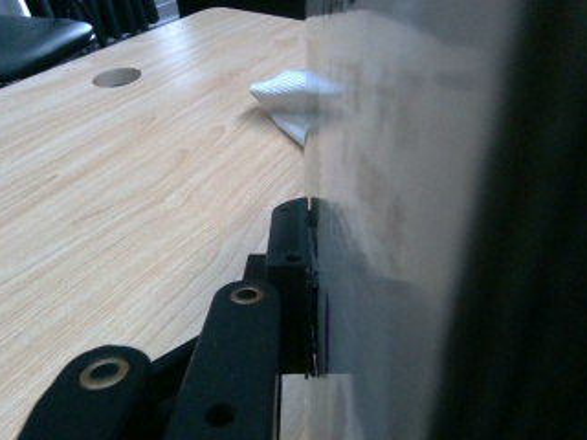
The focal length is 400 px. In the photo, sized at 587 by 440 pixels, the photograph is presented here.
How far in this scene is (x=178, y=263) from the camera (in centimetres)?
22.6

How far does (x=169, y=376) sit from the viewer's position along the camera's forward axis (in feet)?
0.248

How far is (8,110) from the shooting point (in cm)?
37.2

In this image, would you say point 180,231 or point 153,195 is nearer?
point 180,231

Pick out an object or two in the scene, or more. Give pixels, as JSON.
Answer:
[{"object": "board", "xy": [384, 184]}]

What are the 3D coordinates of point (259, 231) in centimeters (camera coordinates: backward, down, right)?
(-24.2, 0.7, -2.0)

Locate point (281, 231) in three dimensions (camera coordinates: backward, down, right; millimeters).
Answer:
(-107, 3, -3)

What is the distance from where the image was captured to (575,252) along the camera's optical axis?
0.035 m

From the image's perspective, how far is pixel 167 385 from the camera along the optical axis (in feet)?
0.245

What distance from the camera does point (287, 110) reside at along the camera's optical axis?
0.322 metres

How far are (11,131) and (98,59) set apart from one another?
16.1cm

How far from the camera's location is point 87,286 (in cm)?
21.6

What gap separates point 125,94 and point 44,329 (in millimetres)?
263

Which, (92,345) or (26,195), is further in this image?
(26,195)

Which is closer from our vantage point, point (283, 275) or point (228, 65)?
point (283, 275)

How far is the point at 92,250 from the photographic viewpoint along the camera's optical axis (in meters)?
0.236

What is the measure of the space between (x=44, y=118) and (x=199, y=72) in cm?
15.3

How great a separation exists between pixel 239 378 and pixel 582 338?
0.046m
